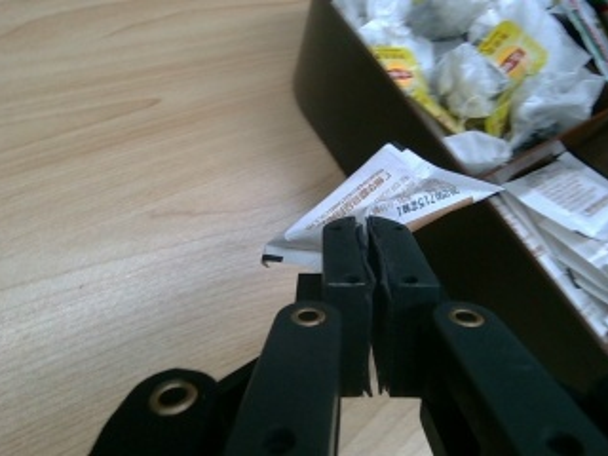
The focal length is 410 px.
- Which is nearer to the camera, would you say: the spot at x=249, y=342 or the sachet at x=384, y=190?
= sachet at x=384, y=190
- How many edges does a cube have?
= A cube has twelve edges.
- The spot at x=145, y=373 is it farther from camera than the box wall at x=346, y=97? Yes or no?
= no
- what depth is the spot at x=603, y=48 at
[metres]
= 0.213
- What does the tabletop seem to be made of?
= It seems to be made of light wood or a wood-look laminate.
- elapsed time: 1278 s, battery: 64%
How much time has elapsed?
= 1278 seconds have elapsed.
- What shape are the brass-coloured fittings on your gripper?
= Round, like rings.
- Kindly provide the distance between the spot at x=145, y=373 and the sachet at x=384, y=190. [metres]
= 0.105
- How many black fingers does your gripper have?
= Your gripper has two black fingers.
